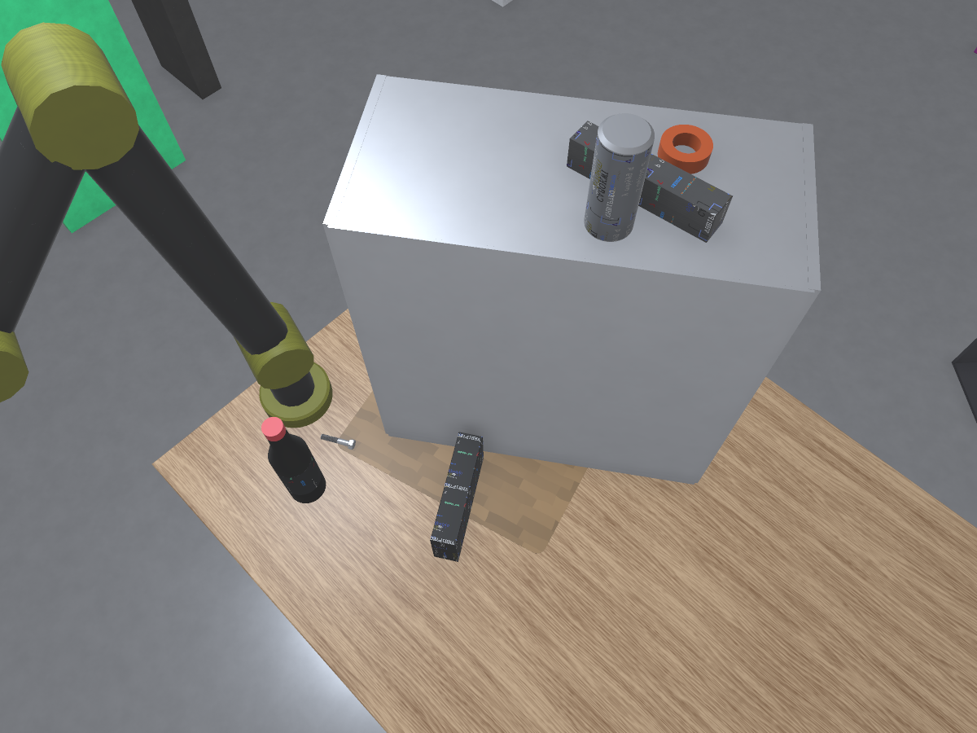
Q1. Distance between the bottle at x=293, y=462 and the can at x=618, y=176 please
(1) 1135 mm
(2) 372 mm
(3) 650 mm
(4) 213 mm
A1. 3

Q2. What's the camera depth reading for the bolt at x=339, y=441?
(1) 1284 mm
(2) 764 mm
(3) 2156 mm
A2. 1

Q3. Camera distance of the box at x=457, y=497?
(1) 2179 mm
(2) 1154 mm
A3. 2

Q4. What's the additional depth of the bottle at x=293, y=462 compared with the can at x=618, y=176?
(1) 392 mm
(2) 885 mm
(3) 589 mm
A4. 1

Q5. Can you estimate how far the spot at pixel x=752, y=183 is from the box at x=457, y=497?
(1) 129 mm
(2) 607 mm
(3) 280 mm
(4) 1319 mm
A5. 2

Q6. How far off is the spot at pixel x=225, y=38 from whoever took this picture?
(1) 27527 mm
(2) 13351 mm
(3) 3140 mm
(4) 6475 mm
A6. 3

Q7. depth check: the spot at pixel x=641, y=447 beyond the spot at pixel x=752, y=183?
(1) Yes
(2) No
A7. 1

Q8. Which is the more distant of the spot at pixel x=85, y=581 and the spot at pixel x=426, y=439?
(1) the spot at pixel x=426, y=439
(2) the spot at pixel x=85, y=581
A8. 2

